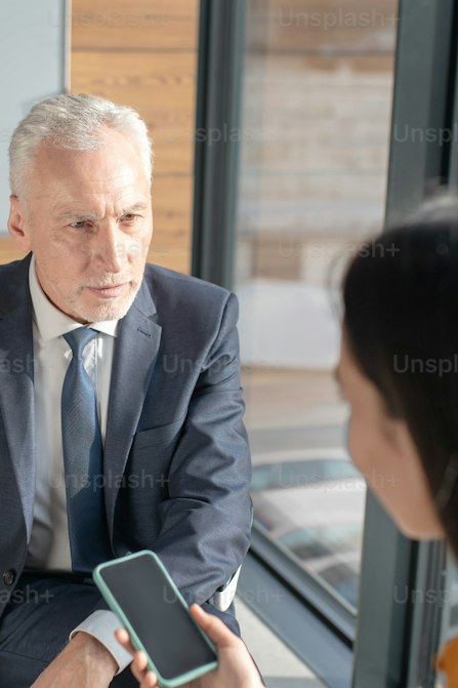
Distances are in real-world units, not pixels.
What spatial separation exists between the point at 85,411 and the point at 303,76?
2.08 meters

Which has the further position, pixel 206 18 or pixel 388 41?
pixel 206 18

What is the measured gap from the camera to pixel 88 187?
6.49ft

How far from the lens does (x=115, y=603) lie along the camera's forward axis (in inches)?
60.7

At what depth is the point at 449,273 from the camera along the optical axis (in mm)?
1006

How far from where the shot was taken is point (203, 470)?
2047mm

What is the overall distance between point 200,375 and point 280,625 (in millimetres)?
1582

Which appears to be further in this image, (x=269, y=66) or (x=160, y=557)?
(x=269, y=66)

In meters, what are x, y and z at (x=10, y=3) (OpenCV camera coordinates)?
(-0.61, -0.95, 3.76)

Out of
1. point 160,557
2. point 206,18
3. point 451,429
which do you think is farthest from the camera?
point 206,18

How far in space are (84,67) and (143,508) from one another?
90.9 inches

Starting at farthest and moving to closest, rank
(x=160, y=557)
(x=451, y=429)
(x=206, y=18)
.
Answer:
(x=206, y=18)
(x=160, y=557)
(x=451, y=429)

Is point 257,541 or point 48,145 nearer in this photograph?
point 48,145

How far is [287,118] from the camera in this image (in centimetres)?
401

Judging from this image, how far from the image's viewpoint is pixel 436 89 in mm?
2812

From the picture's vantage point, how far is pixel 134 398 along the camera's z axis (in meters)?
2.07

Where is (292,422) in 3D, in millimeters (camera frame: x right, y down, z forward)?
(198, 248, 4200)

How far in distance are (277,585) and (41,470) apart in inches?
73.3

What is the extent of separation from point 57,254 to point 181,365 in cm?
26

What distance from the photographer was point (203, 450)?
206 cm

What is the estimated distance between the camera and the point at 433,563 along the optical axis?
9.89 feet

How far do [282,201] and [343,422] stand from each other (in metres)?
0.70

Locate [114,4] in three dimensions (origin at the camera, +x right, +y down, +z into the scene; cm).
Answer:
(-35, -102, 405)
